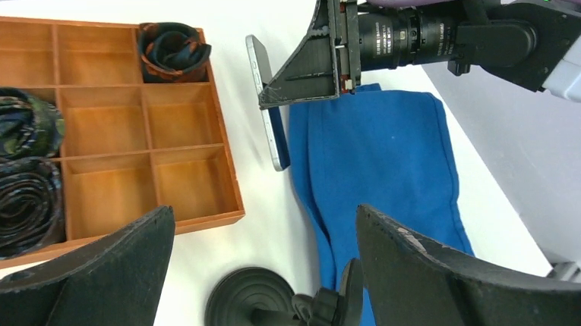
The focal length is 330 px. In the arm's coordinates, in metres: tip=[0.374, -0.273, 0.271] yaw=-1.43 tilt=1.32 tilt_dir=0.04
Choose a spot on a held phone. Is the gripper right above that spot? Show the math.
Held phone: at (276, 132)
Spot straight below the gripper: (188, 275)
Gap right in the picture ≈ 0.063 m
Gap up in the picture ≈ 0.131 m
Picture right, in the arm's axes = (cos(yaw), sin(yaw)) = (cos(-1.43), sin(-1.43)) = (0.140, -0.990)
Picture up, in the arm's axes = (-sin(yaw), cos(yaw)) = (0.990, 0.140)
Move = gap right × picture right + gap up × picture up = 0.063 × (0.140, -0.990) + 0.131 × (0.990, 0.140) = (0.139, -0.044) m
New position = tip + move = (0.374, -0.273) + (0.139, -0.044) = (0.513, -0.317) m
Length of the move = √(0.139² + (-0.044)²) = 0.146 m
Lined up (within 0.02 m)? 0.146 ≥ 0.02, so no
